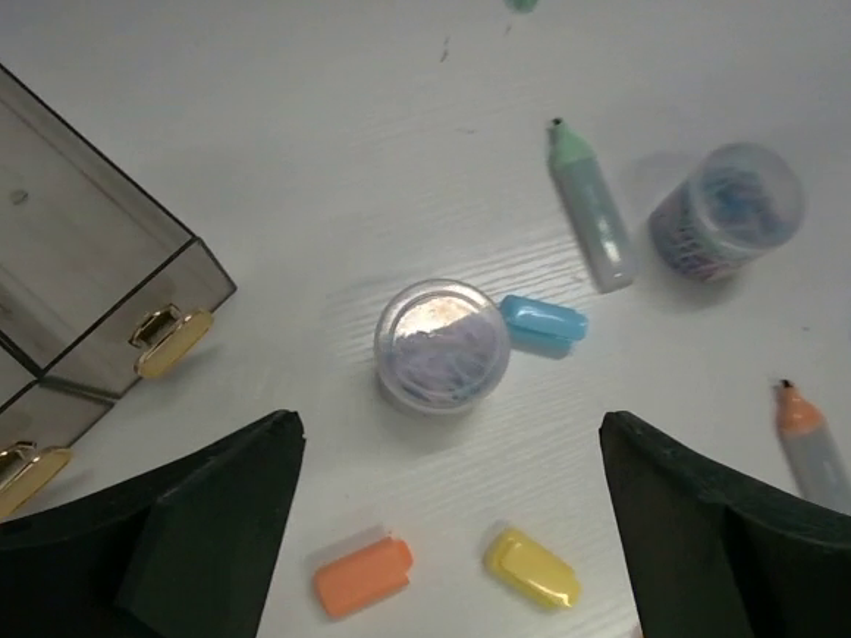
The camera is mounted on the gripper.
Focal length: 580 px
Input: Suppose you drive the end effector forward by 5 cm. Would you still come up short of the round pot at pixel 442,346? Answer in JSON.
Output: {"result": true}
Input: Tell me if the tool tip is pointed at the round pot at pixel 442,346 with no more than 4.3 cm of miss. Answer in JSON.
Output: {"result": false}
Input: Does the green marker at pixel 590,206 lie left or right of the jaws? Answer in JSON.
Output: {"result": "right"}
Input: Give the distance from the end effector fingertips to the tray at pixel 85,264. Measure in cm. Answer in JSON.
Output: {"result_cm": 23.8}
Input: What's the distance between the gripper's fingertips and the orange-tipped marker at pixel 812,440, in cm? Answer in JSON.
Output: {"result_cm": 25.7}
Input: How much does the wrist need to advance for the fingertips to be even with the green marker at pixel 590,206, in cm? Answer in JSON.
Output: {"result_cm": 18.7}
